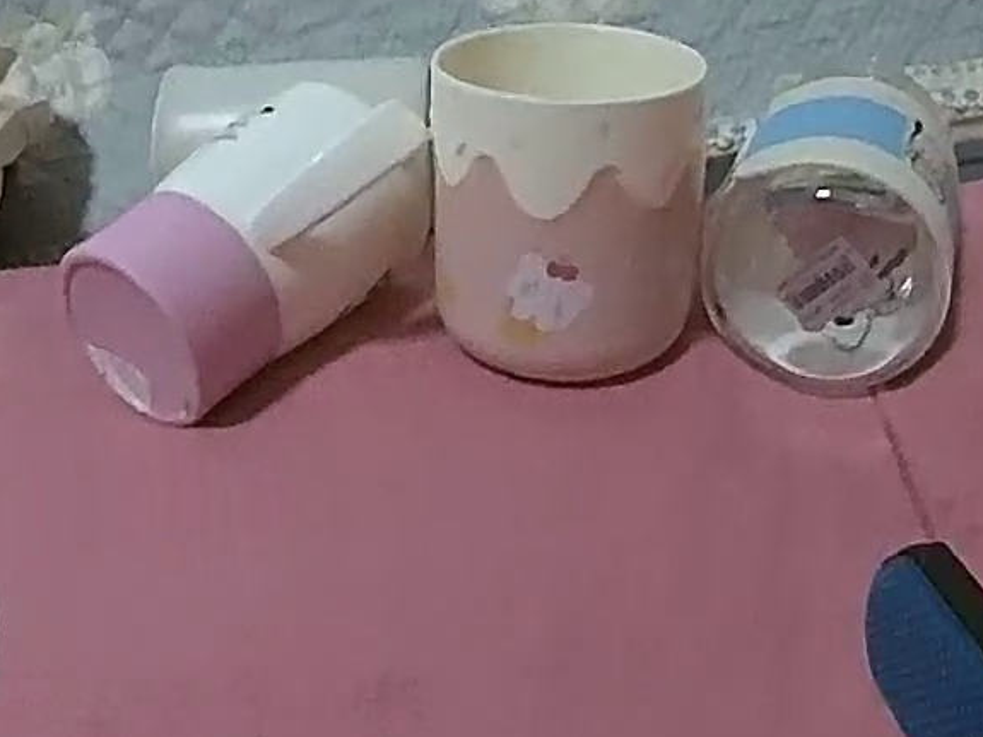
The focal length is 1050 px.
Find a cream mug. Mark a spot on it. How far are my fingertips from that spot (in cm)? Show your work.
Where the fingertips would meet: at (440, 533), depth ≈ 12.9 cm
Cream mug: at (570, 137), depth ≈ 27.8 cm
Ahead = object depth - fingertip depth = 27.8 - 12.9 = 14.9 cm
Right of the fingertips ≈ 3.6 cm
Down from the fingertips ≈ -6.5 cm
Straight-line distance = √(ahead² + right² + down²) = √(14.9² + 3.6² + (-6.5)²) = 16.6 cm
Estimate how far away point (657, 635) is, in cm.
22.0
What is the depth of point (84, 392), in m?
0.340
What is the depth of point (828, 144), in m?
0.303
